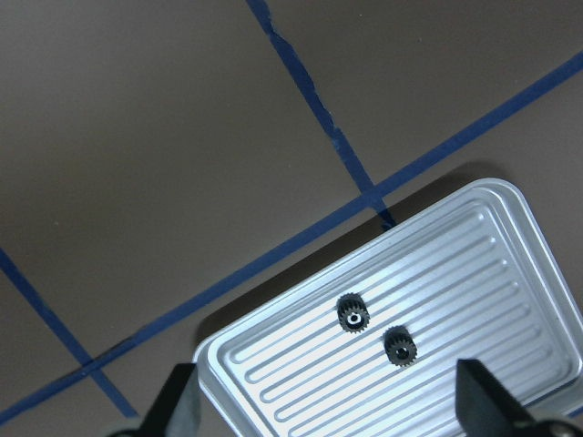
[request] width of the bearing gear at pixel column 352, row 314? Reply in plain English.
[reply] From the image, the width of the bearing gear at pixel column 352, row 314 is estimated at 2.0 cm.
[request] What is the depth value of the ribbed metal tray? Reply in plain English.
[reply] From the viewpoint of this photo, the ribbed metal tray is 29.6 cm away.
[request] Quick check: how far is the bearing gear at pixel column 352, row 314 from the ribbed metal tray at pixel column 465, row 273? Reply in plain English.
[reply] The distance from the bearing gear at pixel column 352, row 314 to the ribbed metal tray at pixel column 465, row 273 is 8.4 cm.
